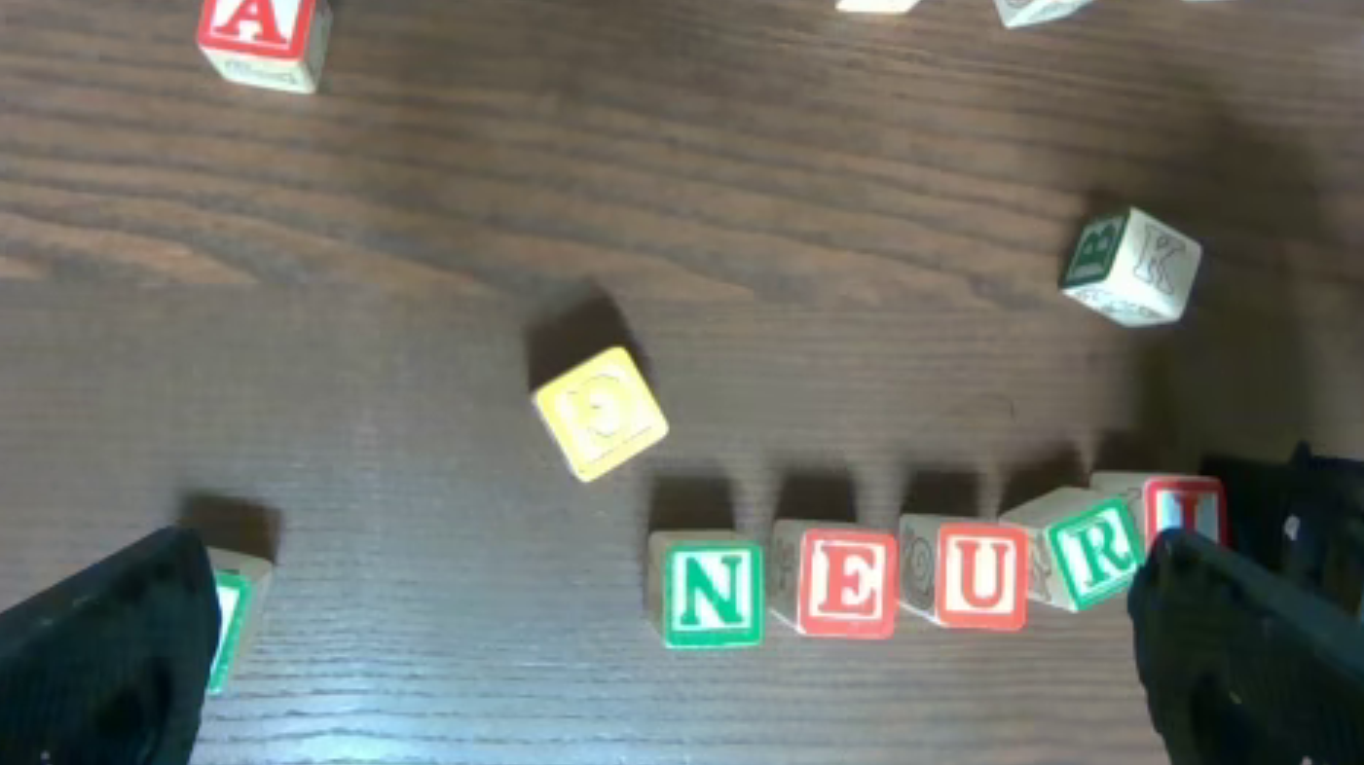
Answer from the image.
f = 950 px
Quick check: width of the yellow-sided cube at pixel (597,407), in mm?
Approximately 31 mm.

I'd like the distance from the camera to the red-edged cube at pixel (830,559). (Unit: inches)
That's 11.2 in.

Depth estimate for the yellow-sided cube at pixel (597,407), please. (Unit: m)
Depth: 0.279 m.

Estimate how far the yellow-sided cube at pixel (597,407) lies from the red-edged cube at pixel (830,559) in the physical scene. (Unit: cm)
About 8.4 cm, straight-line.

